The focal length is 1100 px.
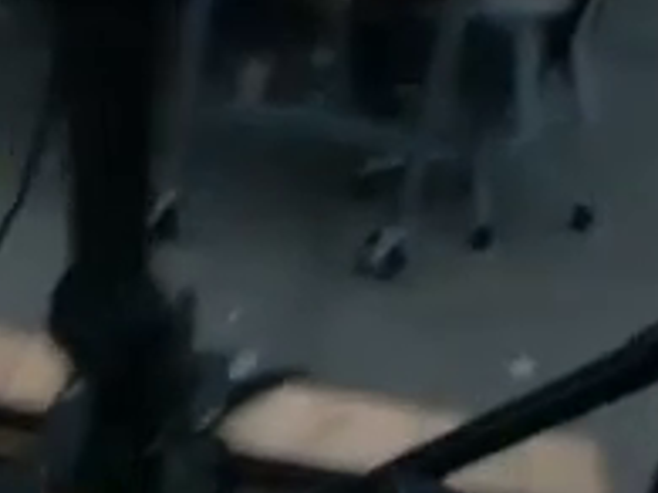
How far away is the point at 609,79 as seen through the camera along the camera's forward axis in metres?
4.888

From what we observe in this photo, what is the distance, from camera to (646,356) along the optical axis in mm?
690

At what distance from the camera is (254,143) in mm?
3676

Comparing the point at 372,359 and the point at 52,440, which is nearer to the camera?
the point at 52,440

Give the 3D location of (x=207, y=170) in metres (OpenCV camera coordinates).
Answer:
(-0.388, -0.234, 3.435)

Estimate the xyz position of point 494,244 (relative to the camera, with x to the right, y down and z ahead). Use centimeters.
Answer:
(46.0, 0.2, 331.6)

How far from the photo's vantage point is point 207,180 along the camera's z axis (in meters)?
3.386

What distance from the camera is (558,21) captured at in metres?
3.182

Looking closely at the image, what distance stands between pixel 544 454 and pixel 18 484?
33.74 inches

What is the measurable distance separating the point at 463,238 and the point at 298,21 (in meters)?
0.798

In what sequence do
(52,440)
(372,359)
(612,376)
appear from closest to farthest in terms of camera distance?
(612,376), (52,440), (372,359)

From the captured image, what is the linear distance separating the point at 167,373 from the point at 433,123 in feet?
8.177

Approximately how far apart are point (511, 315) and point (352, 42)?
854 mm

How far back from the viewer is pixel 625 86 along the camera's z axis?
483.5 cm

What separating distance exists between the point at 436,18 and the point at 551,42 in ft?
1.202

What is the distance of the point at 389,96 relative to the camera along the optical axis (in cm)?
319.6

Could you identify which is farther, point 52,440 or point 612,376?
point 52,440

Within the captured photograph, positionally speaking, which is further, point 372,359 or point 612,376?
point 372,359

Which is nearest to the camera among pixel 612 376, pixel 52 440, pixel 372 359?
pixel 612 376

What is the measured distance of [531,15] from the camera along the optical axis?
123.20 inches

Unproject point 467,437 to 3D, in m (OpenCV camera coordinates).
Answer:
(0.086, 0.124, 0.722)

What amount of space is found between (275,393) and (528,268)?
2.376 metres

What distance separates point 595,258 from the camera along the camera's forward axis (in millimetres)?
3362
